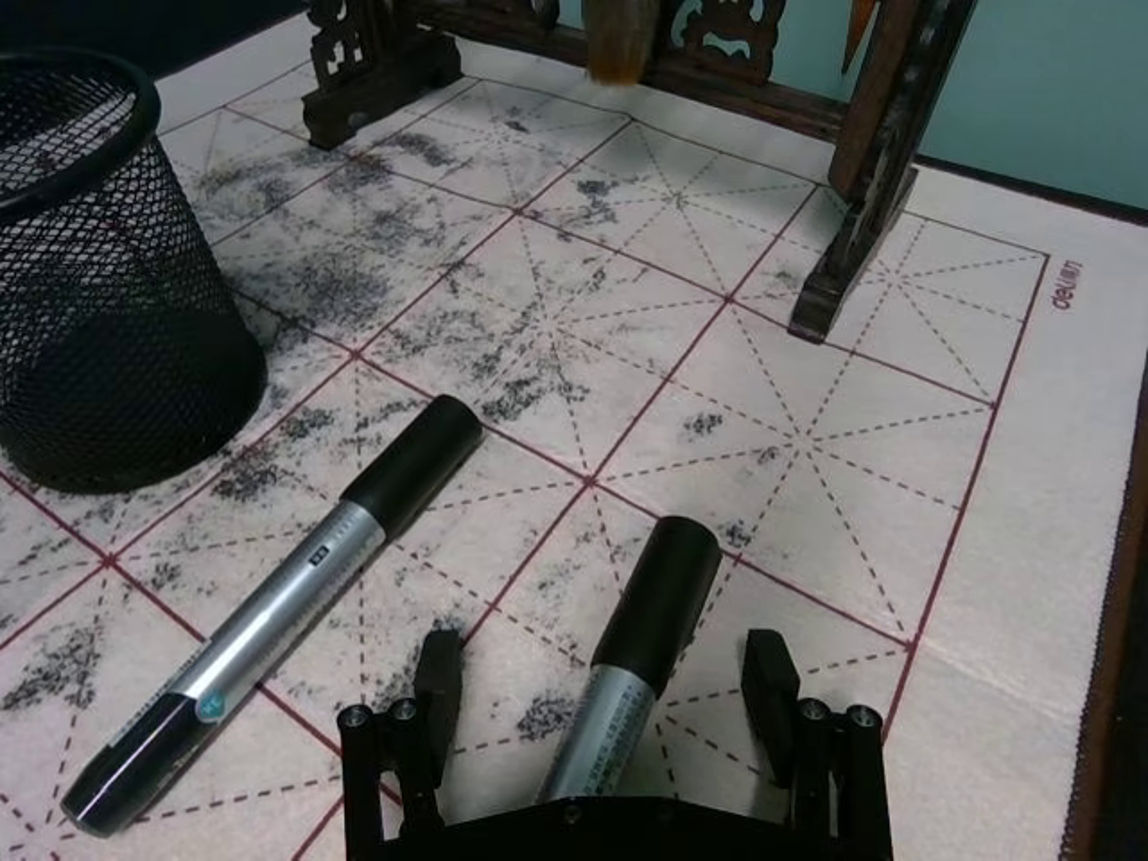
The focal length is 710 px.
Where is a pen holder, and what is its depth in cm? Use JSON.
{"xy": [108, 269], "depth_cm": 17.5}
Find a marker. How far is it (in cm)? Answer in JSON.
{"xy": [655, 582], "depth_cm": 17.9}
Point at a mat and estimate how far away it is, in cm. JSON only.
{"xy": [808, 413], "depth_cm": 23.6}
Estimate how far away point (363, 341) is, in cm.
25.9
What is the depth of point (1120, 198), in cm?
31.7
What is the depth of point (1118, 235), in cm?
29.6
